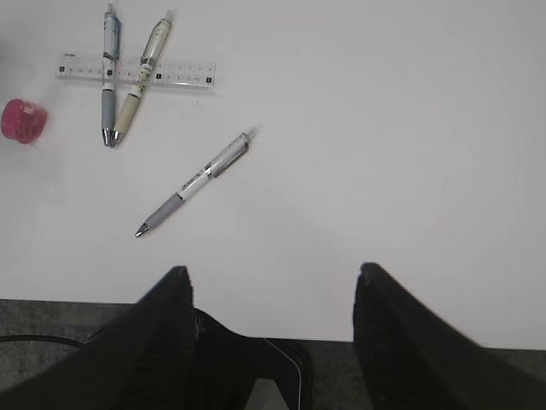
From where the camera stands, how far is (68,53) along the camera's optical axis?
0.42 m

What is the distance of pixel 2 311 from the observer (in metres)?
1.25

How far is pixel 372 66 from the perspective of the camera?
40.0 cm

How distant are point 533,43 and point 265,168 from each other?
27.2 cm

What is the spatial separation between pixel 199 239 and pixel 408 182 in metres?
0.20

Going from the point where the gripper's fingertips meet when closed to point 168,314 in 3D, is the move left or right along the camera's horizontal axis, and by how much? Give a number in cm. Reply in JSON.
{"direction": "left", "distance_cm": 2.3}

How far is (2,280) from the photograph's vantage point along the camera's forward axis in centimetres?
40.0

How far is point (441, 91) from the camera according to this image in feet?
1.28

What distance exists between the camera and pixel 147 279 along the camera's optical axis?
1.272 ft

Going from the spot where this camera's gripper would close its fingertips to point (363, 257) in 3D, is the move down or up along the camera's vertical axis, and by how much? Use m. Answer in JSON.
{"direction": "down", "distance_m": 0.036}

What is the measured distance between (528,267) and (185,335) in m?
0.35

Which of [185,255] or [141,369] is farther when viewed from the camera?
[185,255]

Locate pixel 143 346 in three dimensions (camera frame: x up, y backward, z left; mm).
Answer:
(-30, -79, 25)

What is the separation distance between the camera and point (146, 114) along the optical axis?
1.357 feet

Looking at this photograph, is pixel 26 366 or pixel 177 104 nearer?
pixel 177 104

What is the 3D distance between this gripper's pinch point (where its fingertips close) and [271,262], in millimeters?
262

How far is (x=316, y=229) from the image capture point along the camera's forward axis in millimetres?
381

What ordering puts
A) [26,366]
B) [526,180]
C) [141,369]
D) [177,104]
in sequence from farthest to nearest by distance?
1. [26,366]
2. [177,104]
3. [526,180]
4. [141,369]

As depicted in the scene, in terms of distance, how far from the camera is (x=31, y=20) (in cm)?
44.2

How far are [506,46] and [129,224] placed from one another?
0.39 metres

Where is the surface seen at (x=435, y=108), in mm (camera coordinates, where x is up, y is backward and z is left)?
(73, -388, -148)

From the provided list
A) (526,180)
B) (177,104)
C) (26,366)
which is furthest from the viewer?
(26,366)

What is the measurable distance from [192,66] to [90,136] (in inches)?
4.79

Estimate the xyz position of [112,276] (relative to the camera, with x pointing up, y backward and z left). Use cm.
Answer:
(-8.1, -39.1, 15.1)

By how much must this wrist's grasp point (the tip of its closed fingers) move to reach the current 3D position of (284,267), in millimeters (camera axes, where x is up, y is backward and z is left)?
(-46, -257, -10)

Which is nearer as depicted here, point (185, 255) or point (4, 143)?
point (185, 255)

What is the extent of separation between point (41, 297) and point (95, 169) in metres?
0.13
